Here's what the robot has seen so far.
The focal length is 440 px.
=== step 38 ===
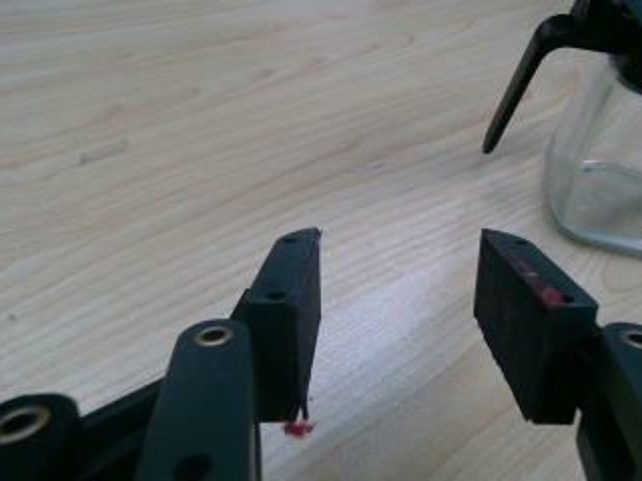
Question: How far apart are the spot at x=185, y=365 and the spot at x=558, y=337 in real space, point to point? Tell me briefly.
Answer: Approximately 2.3 in.

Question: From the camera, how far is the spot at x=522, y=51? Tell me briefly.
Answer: 12.2 in, roughly.

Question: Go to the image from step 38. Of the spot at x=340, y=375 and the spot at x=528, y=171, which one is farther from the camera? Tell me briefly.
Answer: The spot at x=528, y=171 is more distant.

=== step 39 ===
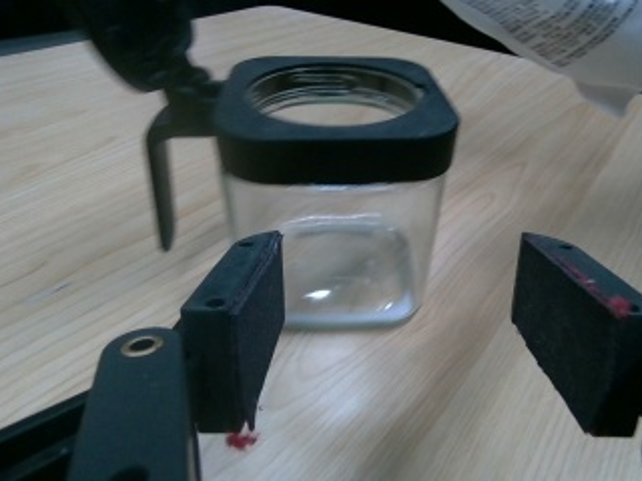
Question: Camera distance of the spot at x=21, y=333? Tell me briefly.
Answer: 6.9 in.

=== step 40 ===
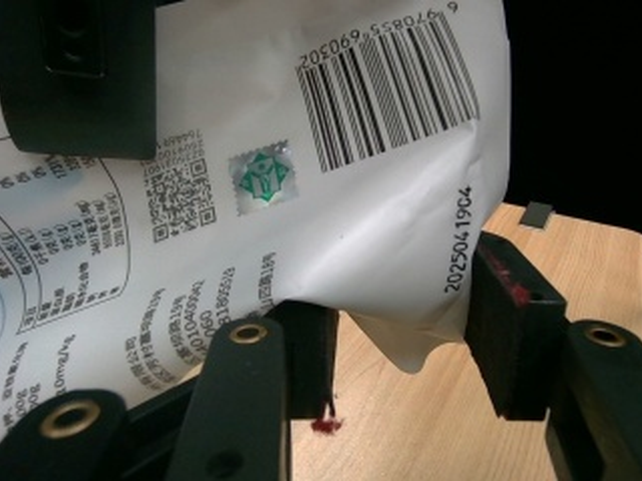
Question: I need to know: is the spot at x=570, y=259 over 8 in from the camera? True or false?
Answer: True.

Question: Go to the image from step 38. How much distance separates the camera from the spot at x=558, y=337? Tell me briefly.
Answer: The depth is 2.7 in.

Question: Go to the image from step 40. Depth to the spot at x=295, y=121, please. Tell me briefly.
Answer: It's 3.1 in away.

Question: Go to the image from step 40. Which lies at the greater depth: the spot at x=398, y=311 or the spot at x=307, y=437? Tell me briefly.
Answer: the spot at x=307, y=437

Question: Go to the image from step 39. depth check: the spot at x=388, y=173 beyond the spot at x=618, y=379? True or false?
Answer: True.

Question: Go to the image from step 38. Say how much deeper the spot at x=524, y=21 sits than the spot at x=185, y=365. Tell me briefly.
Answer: The spot at x=524, y=21 is 11.5 in farther back.

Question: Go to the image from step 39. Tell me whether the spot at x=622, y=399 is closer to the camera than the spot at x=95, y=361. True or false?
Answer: True.

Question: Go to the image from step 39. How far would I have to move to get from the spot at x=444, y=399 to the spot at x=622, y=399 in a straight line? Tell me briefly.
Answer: ~3.4 in

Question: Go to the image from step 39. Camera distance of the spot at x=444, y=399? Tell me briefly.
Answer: That's 5.8 in.

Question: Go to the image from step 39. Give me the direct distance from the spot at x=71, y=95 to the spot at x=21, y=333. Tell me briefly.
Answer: Close to 10.1 in.

